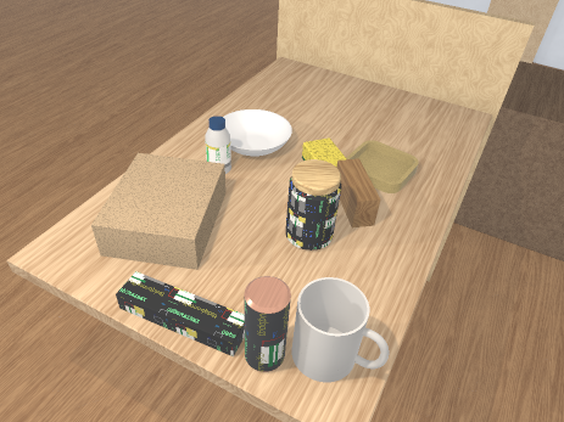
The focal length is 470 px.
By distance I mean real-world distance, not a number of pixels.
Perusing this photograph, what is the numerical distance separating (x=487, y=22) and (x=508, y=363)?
915mm

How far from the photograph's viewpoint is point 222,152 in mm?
871

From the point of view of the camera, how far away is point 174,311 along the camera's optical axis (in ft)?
2.041

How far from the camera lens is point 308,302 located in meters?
0.604

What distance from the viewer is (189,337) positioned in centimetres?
63.0

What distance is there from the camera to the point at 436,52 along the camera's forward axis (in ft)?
3.657

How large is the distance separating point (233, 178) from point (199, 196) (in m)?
0.160

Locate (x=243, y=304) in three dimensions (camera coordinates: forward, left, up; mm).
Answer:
(679, 57, -136)

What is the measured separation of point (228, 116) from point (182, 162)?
0.222 m

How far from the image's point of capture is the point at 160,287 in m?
0.651

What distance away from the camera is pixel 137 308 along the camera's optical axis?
64.0 cm

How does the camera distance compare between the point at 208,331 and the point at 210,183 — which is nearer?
the point at 208,331

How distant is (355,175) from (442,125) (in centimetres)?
37.8

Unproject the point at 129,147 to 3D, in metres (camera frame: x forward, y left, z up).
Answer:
(2.021, 0.656, 0.272)

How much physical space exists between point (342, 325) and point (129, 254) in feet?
1.117

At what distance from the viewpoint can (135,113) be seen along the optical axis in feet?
7.320

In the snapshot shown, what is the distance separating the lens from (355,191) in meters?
0.792

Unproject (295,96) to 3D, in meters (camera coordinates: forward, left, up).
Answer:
(1.152, -0.032, 0.279)

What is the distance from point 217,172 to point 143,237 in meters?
0.178
